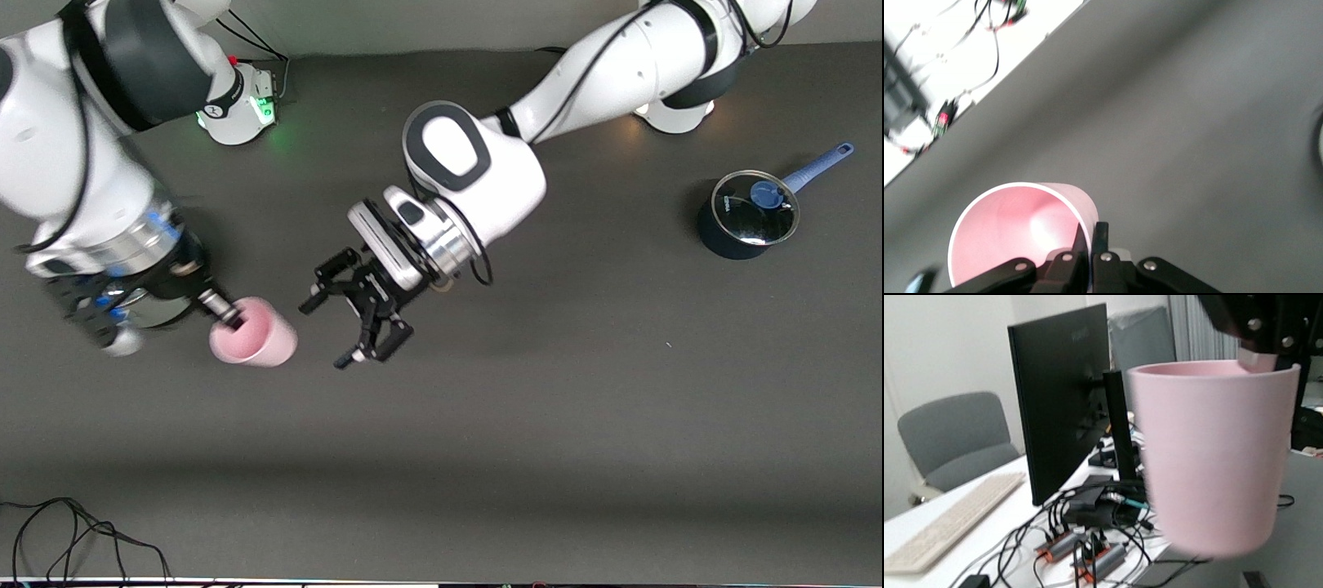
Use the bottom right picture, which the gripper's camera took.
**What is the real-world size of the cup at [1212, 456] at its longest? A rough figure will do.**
around 121 millimetres

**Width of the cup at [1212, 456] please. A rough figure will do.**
around 77 millimetres

